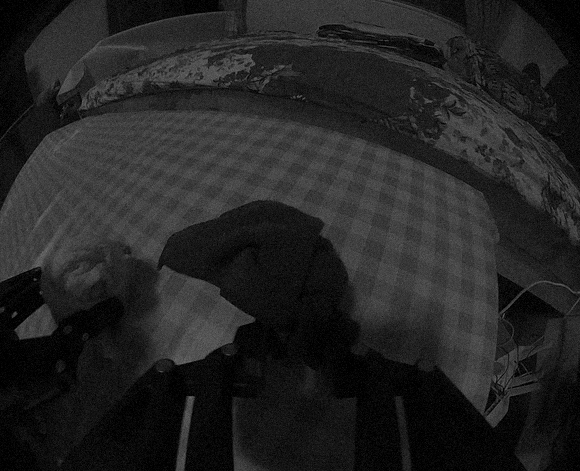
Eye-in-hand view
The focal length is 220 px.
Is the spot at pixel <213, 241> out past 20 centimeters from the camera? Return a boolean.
False
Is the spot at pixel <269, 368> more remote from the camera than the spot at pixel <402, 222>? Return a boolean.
False
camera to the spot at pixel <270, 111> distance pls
27.6 centimeters.
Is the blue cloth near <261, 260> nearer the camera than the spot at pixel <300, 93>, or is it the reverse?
The blue cloth near <261, 260>.
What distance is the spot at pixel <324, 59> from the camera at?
23.6 centimeters.
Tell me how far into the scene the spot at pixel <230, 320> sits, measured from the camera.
12.8 centimeters.
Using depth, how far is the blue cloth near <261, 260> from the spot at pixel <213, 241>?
3.5 centimeters.
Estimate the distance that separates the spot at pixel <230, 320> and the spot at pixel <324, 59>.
35.1 centimeters.
